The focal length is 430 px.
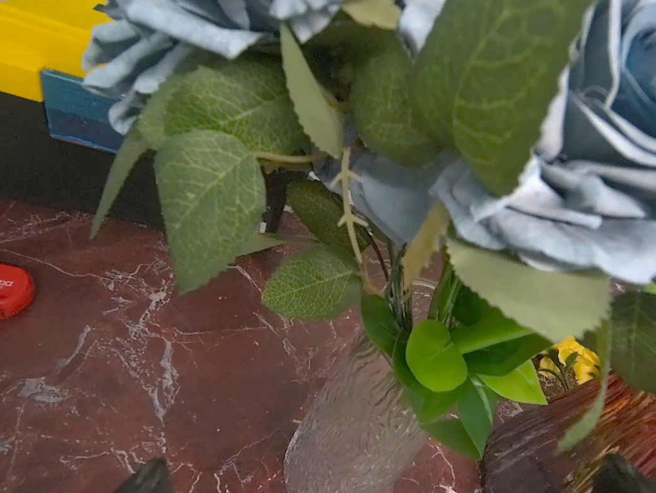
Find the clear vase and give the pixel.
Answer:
[354,446]

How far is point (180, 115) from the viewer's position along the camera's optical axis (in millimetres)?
125

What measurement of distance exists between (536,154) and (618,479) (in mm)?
63

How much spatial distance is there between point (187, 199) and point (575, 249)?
100mm

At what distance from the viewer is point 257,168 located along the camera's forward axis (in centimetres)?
12.2

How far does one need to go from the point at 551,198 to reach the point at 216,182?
0.288ft

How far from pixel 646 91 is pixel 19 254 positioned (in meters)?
0.486

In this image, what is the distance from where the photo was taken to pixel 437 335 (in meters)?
0.206

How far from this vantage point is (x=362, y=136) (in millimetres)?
112

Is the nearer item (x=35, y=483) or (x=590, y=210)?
(x=590, y=210)

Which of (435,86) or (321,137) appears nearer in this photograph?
(435,86)

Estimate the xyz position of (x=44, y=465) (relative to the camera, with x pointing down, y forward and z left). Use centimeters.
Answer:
(14.0, 32.6, 19.1)

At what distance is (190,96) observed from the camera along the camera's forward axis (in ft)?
0.392

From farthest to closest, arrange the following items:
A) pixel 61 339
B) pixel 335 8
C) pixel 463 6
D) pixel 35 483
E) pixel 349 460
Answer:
pixel 61 339 → pixel 35 483 → pixel 349 460 → pixel 335 8 → pixel 463 6

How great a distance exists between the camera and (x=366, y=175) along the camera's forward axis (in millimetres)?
125

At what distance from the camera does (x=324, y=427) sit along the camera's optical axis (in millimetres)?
285

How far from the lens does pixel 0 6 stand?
34.7 cm

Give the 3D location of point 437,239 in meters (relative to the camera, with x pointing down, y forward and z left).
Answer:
(-0.002, 0.091, -0.024)
